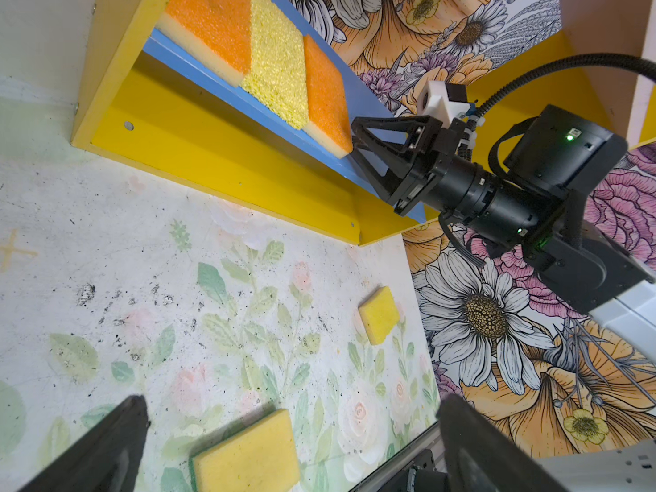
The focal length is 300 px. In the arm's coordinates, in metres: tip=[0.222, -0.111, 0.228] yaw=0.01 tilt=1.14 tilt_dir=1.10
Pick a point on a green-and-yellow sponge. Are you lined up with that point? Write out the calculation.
Green-and-yellow sponge: pixel (274, 82)
Spot straight below the gripper: (86, 412)
Offset right in the image ≈ 0.039 m
Offset up in the image ≈ 0.240 m
Image right, in the arm's axes = (cos(yaw), sin(yaw)) = (cos(0.01), sin(0.01)) = (1.000, 0.010)
Image up, in the arm's axes = (-sin(yaw), cos(yaw)) = (-0.010, 1.000)
Move = offset right * image right + offset up * image up = 0.039 * (1.000, 0.010) + 0.240 * (-0.010, 1.000) = (0.037, 0.240) m
Goal = tip + move = (0.222, -0.111) + (0.037, 0.240) = (0.259, 0.129) m
Distance to move = sqrt(0.037^2 + 0.240^2) = 0.243 m
Lined up (within 0.02 m)? 0.243 >= 0.02, so no
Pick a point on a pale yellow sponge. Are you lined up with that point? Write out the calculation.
Pale yellow sponge: pixel (248, 470)
Spot straight below the gripper: (86, 412)
Offset right in the image ≈ 0.146 m
Offset up in the image ≈ -0.049 m
Image right, in the arm's axes = (cos(yaw), sin(yaw)) = (cos(0.01), sin(0.01)) = (1.000, 0.010)
Image up, in the arm's axes = (-sin(yaw), cos(yaw)) = (-0.010, 1.000)
Move = offset right * image right + offset up * image up = 0.146 * (1.000, 0.010) + (-0.049) * (-0.010, 1.000) = (0.146, -0.048) m
Goal = tip + move = (0.222, -0.111) + (0.146, -0.048) = (0.368, -0.159) m
Distance to move = sqrt(0.146^2 + (-0.048)^2) = 0.154 m
Lined up (within 0.02 m)? 0.154 >= 0.02, so no
